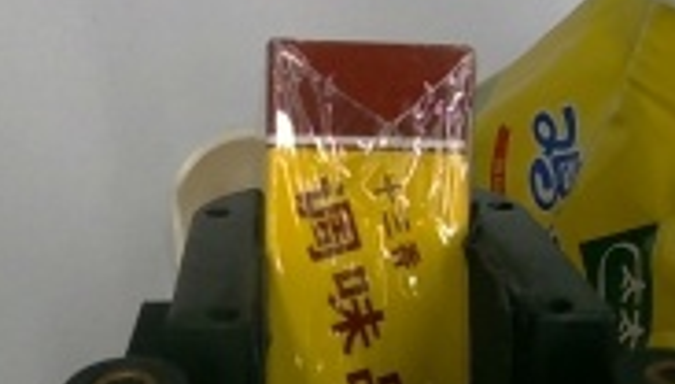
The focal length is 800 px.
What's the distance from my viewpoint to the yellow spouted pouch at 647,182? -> 13.7 centimeters
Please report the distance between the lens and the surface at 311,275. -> 9.1 centimeters
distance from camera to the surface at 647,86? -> 13.5 centimeters
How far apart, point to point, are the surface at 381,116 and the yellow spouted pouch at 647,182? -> 6.4 centimeters
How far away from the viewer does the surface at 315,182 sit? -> 9.2 centimeters
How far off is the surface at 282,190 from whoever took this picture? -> 9.2 centimeters
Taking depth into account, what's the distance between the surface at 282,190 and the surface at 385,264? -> 1.4 centimeters
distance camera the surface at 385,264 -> 9.2 centimeters
